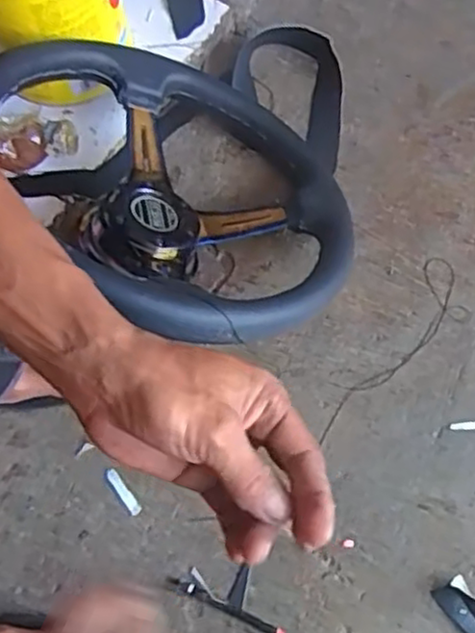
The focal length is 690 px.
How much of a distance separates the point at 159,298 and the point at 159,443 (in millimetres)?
169

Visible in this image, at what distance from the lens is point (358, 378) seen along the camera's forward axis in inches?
24.58

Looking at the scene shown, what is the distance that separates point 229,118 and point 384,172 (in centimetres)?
16.7

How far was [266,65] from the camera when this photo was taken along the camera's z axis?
0.772 meters

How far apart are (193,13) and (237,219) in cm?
27.7

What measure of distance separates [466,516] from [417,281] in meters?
0.223

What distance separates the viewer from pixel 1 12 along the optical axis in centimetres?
63.4

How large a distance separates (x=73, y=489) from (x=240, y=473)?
311mm

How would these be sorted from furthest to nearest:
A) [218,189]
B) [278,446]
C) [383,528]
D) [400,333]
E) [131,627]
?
[218,189] → [400,333] → [383,528] → [278,446] → [131,627]

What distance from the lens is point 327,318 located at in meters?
0.648

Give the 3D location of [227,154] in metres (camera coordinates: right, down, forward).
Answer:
(-0.009, -0.167, 0.727)

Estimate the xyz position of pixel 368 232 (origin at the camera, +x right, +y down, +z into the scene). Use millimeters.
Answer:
(131, -83, 681)

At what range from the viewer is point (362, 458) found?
1.947 feet

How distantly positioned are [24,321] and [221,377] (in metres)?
0.105

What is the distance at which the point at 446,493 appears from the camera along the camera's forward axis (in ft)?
1.889

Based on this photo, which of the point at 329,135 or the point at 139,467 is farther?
the point at 329,135

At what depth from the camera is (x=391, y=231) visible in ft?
2.233

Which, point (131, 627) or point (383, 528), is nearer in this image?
point (131, 627)

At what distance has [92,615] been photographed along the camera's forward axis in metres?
0.212

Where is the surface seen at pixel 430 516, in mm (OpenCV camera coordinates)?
(164, 170, 570)

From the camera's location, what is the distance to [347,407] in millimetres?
614

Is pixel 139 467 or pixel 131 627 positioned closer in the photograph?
pixel 131 627

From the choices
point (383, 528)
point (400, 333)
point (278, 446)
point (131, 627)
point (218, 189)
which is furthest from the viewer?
point (218, 189)
